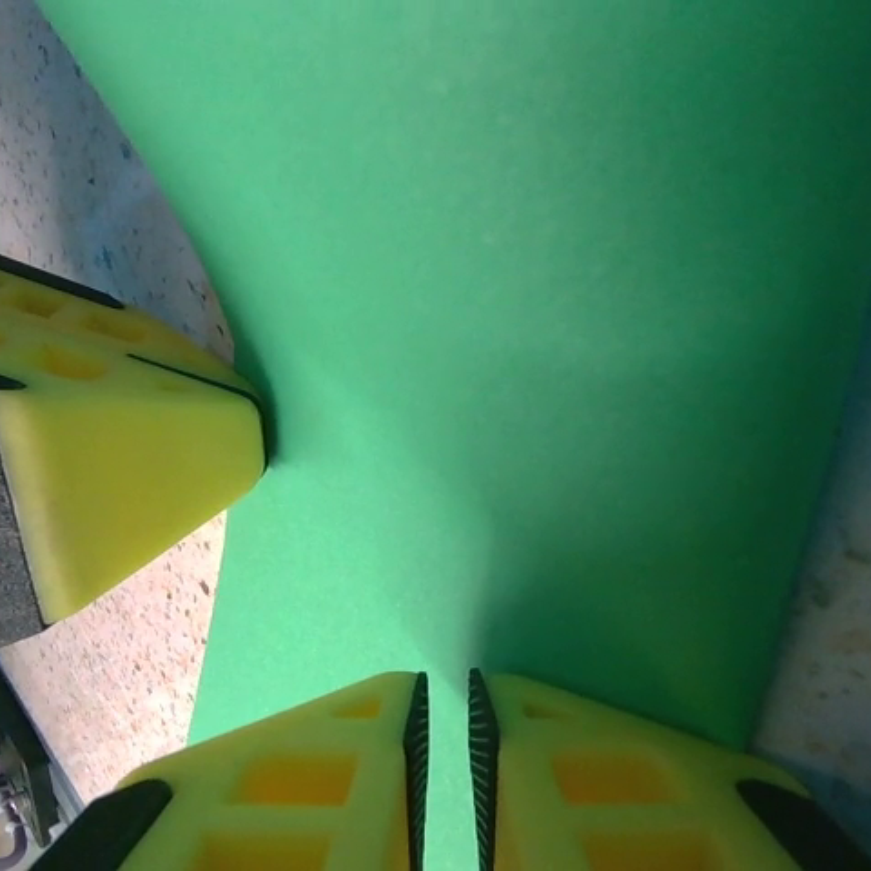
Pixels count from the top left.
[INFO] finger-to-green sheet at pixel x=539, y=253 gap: 2.3 inches.
